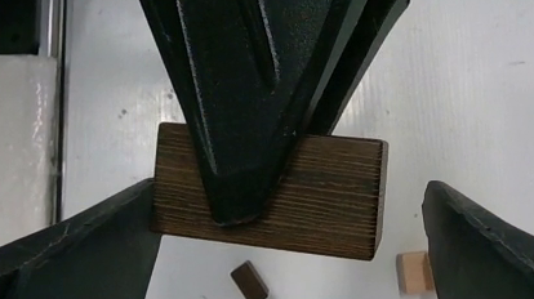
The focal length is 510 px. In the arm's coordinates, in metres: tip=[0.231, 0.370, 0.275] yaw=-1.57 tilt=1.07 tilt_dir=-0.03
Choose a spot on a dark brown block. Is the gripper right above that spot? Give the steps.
Dark brown block: pixel (326, 195)
Where the gripper would land: (292, 190)
Error right in the picture ≈ 0.008 m
Error up in the picture ≈ -0.003 m
Picture right, in the arm's axes = (cos(yaw), sin(yaw)) = (cos(-1.57), sin(-1.57)) = (0.001, -1.000)
Picture up, in the arm's axes = (-sin(yaw), cos(yaw)) = (1.000, 0.001)
Move = error right × picture right + error up × picture up = 0.008 × (0.001, -1.000) + (-0.003) × (1.000, 0.001) = (-0.003, -0.008) m
Goal = tip + move = (0.231, 0.370) + (-0.003, -0.008) = (0.228, 0.362) m
Distance to move = √((-0.003)² + (-0.008)²) = 0.009 m
Lined up (within 0.02 m)? 0.009 < 0.02, so yes
